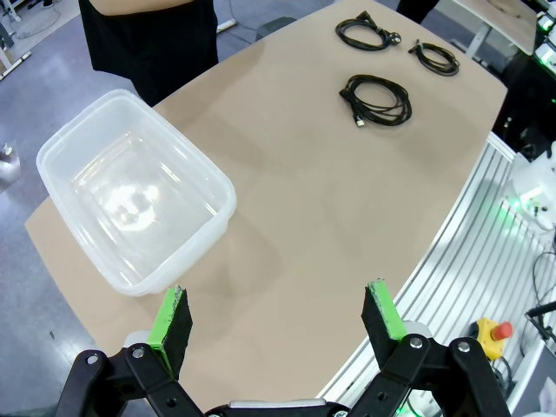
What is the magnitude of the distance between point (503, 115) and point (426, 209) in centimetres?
172.9

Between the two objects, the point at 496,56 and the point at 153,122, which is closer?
the point at 153,122

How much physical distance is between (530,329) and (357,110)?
72.4 cm

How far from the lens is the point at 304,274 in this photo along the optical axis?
0.487 m

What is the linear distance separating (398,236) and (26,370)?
1.749m

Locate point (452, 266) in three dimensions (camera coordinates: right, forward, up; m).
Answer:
(0.412, 0.659, -0.123)

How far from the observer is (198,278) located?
1.554ft

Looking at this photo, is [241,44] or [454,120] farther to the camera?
[241,44]

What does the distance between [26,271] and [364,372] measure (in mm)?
1679

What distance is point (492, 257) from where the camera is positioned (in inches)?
26.52

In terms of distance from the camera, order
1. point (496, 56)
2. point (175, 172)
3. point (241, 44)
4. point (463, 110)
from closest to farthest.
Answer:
point (175, 172) < point (463, 110) < point (241, 44) < point (496, 56)

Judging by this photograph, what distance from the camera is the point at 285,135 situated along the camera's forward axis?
596 mm

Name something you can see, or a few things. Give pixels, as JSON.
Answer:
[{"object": "empty clear plastic bin", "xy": [187, 251]}]

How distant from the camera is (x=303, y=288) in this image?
1.566 feet

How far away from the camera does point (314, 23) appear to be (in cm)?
77.2

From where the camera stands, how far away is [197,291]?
1.524 ft

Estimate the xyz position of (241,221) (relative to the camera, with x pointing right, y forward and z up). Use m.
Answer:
(-0.060, 0.517, -0.012)

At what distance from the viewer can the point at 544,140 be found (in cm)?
178.0
